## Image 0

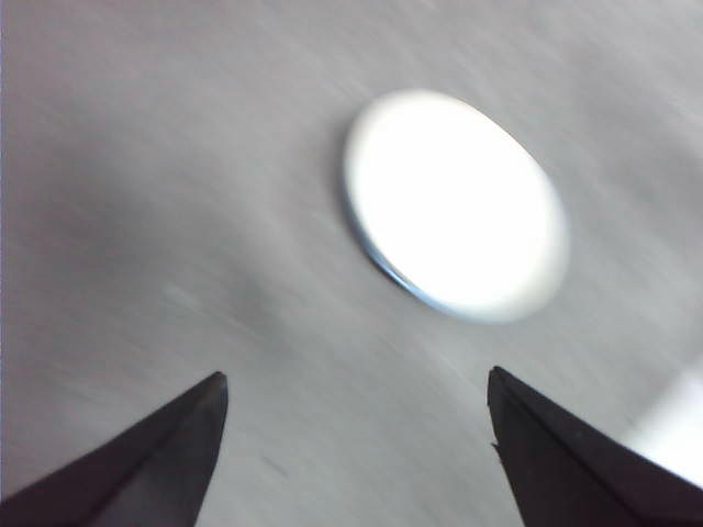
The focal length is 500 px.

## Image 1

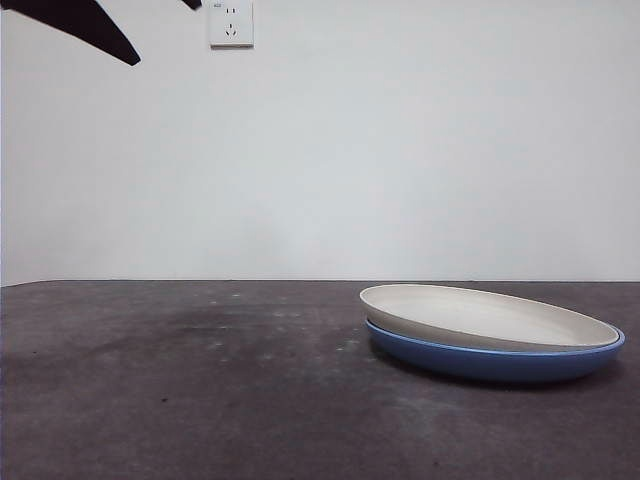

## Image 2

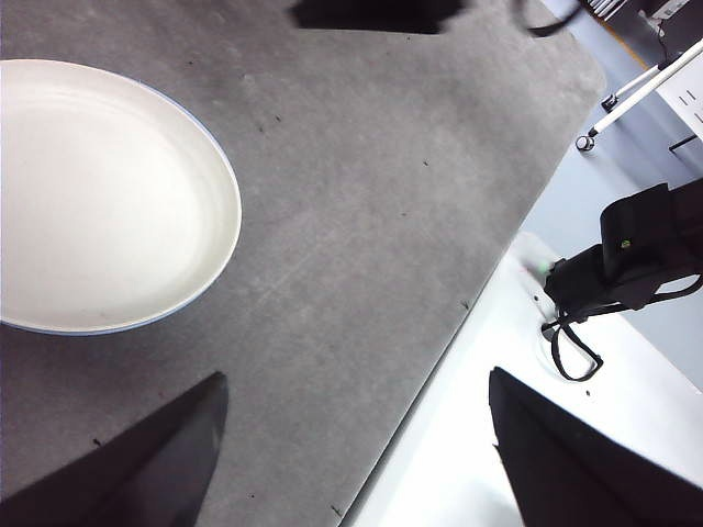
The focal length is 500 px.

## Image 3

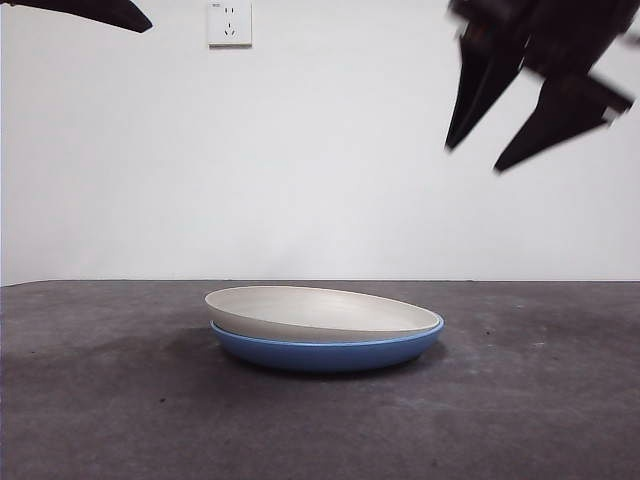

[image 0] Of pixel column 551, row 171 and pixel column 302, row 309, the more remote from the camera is pixel column 551, row 171.
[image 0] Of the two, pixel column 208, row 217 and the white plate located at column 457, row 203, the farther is the white plate located at column 457, row 203.
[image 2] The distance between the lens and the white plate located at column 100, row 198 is 332 millimetres.
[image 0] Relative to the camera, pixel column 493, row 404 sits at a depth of 118 millimetres.
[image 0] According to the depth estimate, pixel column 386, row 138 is 458 millimetres from the camera.
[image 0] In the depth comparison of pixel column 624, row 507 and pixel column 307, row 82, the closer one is pixel column 624, row 507.
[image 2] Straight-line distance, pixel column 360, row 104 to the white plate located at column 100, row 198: 285 millimetres.
